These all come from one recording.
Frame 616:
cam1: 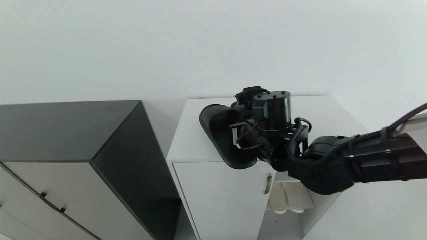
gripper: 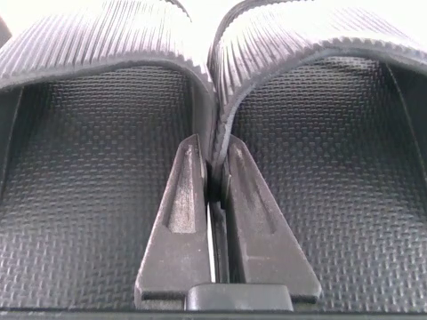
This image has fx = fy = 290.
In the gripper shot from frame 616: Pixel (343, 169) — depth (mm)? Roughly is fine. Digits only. 156
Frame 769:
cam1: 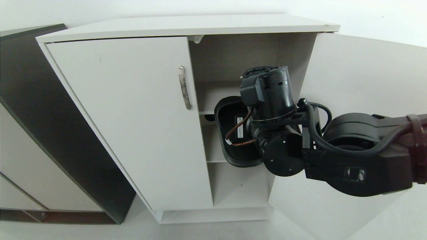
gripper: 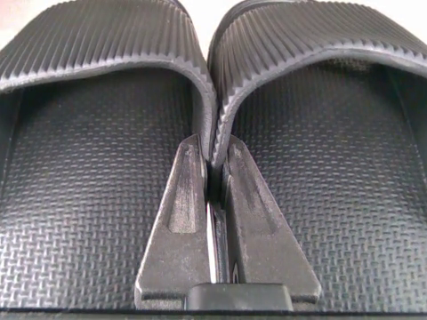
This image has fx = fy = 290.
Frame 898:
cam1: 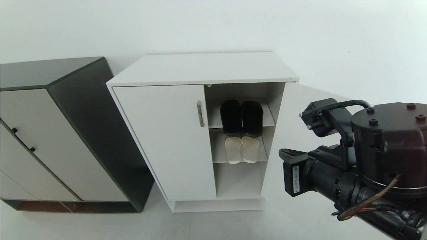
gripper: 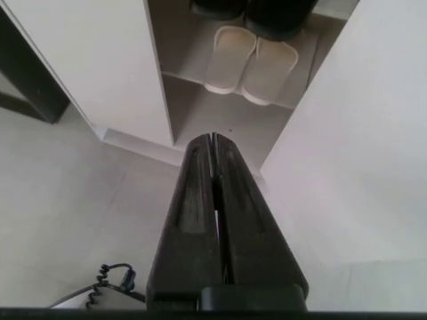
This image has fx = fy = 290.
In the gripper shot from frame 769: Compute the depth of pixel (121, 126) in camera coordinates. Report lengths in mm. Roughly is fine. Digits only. 153
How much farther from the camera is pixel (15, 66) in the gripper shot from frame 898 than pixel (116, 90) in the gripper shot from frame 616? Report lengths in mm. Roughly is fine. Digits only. 622
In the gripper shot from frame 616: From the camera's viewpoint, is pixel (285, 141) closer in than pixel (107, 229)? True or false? false
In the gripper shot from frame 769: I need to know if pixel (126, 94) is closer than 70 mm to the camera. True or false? false
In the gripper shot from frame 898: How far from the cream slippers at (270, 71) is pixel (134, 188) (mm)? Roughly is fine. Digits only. 578
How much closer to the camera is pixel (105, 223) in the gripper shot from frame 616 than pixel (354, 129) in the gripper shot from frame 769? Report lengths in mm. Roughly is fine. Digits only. 28
